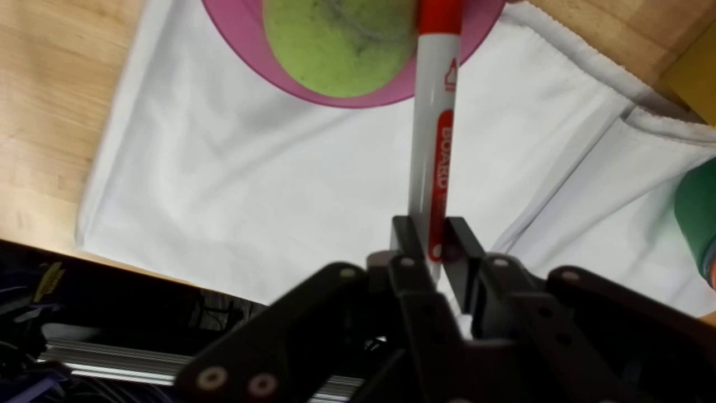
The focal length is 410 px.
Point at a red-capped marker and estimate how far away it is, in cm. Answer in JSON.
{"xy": [434, 112], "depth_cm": 15.1}
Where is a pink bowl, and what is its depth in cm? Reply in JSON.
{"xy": [239, 28], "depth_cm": 16.9}
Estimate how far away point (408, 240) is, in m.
0.143
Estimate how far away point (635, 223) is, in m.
0.296
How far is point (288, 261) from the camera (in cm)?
33.8
